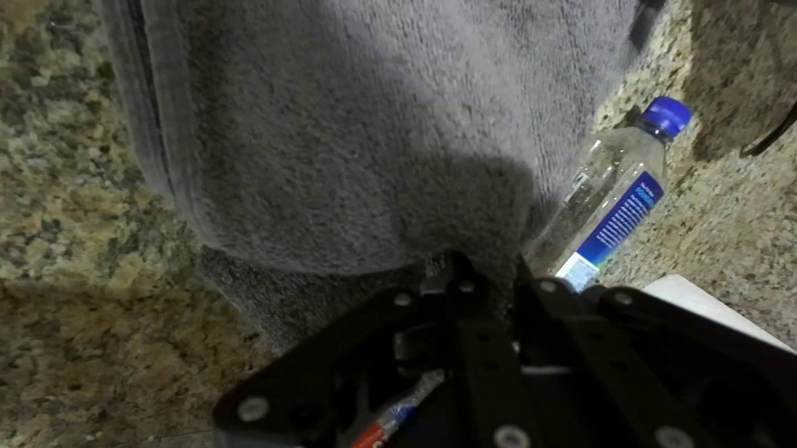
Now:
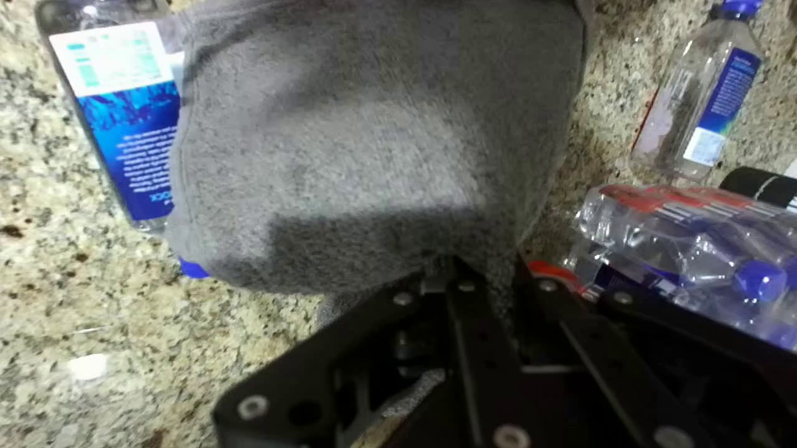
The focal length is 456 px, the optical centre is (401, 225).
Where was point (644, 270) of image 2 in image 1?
hidden
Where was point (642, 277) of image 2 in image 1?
hidden
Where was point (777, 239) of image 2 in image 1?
hidden
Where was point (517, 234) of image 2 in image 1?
moved
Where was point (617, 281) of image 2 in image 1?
hidden
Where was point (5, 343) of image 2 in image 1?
out of view
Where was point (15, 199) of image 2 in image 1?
out of view
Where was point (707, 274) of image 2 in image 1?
out of view
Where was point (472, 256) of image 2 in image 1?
moved
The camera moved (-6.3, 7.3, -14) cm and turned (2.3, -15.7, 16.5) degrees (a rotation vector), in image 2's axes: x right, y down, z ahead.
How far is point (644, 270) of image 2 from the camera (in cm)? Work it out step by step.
In image 1: hidden, so can't triangulate
Estimated depth: about 42.1 cm
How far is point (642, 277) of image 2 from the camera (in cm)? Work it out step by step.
In image 1: hidden, so can't triangulate
Estimated depth: about 42.4 cm
